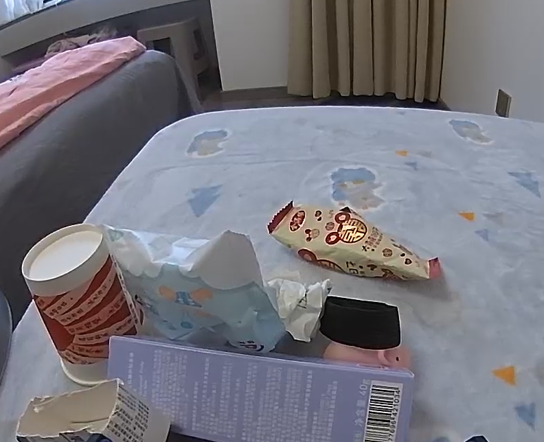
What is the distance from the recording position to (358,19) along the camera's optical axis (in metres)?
1.704

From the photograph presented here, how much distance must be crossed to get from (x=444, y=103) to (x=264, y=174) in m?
1.654

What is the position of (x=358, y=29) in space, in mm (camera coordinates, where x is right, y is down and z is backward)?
(368, -878, -1734)

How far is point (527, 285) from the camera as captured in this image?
0.896ft

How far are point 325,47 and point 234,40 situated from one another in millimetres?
460

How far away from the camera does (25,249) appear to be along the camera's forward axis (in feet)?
1.863

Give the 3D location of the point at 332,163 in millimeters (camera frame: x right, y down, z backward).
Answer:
(64, -63, -448)

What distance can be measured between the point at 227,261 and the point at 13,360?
0.213 metres

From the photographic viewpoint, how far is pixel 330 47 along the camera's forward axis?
5.947 feet

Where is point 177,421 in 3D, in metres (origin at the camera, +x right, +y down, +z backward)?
(-0.047, 0.094, -0.182)

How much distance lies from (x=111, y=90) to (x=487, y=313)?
2.901 ft

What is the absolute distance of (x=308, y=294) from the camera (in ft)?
0.732

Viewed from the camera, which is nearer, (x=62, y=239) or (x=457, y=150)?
(x=62, y=239)

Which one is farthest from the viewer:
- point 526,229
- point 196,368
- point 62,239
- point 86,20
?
point 86,20

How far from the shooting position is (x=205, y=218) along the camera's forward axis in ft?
1.241

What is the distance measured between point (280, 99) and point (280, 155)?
1.610 meters

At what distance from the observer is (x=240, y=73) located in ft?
6.774

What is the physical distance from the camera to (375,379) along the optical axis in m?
0.167

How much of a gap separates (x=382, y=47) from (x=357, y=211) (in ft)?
5.487

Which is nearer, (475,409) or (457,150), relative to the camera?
(475,409)

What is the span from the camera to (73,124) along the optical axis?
0.734 metres

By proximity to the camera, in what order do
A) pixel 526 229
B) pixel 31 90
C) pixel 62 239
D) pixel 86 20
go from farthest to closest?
1. pixel 86 20
2. pixel 31 90
3. pixel 526 229
4. pixel 62 239
